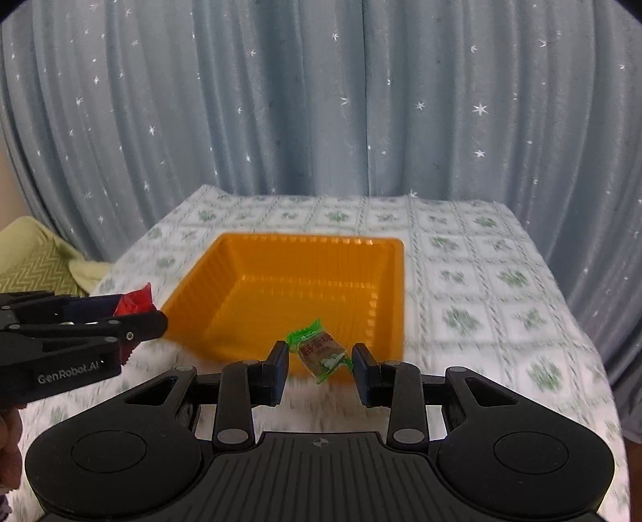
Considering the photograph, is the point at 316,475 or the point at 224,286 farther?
the point at 224,286

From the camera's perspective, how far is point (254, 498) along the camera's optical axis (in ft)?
0.13

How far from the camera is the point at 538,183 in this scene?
60.5 centimetres

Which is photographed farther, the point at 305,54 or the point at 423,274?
the point at 305,54

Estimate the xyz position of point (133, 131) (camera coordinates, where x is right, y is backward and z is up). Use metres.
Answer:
(-0.539, -0.665, 0.420)

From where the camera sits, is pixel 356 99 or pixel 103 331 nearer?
pixel 103 331

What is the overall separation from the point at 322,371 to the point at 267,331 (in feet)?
0.81

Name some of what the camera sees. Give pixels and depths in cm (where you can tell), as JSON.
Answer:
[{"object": "small green candy", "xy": [319, 350], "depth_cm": 14.5}, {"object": "orange tray", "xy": [385, 289]}]

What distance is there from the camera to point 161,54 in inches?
20.13

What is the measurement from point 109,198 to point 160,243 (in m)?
0.57

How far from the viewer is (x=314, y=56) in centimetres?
48.1

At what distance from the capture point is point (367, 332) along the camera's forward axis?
1.169 ft

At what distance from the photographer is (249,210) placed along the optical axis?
654 millimetres

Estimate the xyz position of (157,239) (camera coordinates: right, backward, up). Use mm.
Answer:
(-356, -587, 83)

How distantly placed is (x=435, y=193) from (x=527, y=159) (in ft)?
0.88

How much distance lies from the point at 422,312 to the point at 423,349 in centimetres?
5.9

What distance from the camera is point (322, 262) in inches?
16.56

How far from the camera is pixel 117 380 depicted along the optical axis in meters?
0.32
